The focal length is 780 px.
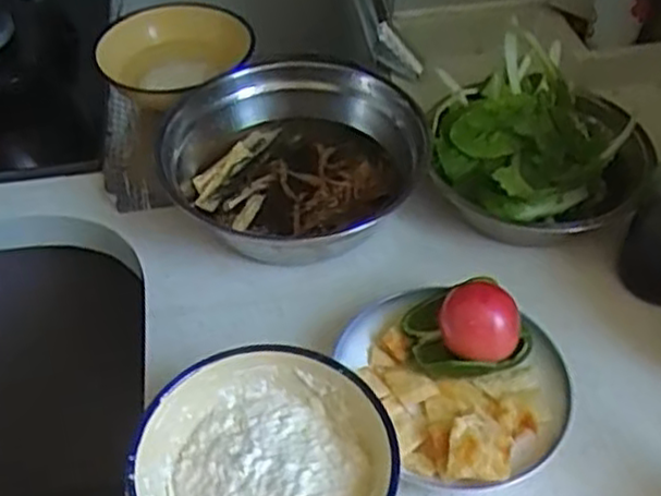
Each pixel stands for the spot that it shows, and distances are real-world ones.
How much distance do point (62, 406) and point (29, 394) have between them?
0.056m

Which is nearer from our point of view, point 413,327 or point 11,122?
point 413,327

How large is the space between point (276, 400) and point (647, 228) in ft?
1.105

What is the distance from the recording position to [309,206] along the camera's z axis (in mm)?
753

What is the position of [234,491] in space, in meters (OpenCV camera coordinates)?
(-0.065, 0.164, 0.526)

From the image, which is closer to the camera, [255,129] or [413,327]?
[413,327]

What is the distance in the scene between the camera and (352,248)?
74.3 centimetres

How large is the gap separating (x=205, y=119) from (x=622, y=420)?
504mm

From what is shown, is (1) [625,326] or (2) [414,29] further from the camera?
(2) [414,29]

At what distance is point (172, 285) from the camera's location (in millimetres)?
739

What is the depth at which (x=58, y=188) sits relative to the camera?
34.30 inches

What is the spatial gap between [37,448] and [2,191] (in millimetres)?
585

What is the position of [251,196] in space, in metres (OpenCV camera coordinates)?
(-0.079, -0.051, 0.776)

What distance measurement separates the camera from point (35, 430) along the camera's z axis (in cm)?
126.8

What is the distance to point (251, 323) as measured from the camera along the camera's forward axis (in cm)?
72.2

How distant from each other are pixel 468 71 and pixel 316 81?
23.6 centimetres

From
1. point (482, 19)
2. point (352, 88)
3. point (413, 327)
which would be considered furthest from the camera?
point (482, 19)

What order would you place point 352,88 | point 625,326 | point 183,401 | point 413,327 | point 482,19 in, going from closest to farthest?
point 183,401, point 413,327, point 625,326, point 352,88, point 482,19

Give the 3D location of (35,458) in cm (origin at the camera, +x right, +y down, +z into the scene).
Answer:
(-50.0, 35.6, 130.3)

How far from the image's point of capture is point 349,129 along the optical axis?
2.744 feet

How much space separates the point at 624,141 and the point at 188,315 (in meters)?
0.448

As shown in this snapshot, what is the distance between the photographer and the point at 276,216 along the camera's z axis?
738 millimetres

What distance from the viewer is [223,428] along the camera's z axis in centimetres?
56.3
